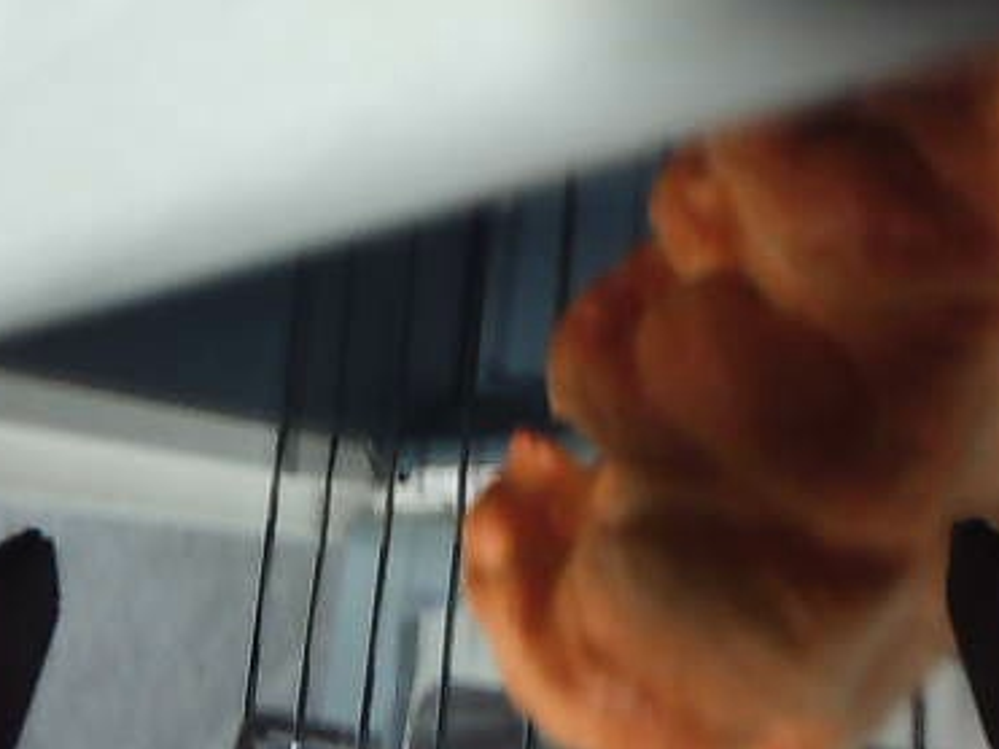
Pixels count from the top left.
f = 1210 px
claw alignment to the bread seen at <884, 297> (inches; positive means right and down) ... +1.5, -1.0
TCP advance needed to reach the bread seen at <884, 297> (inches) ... 0.4
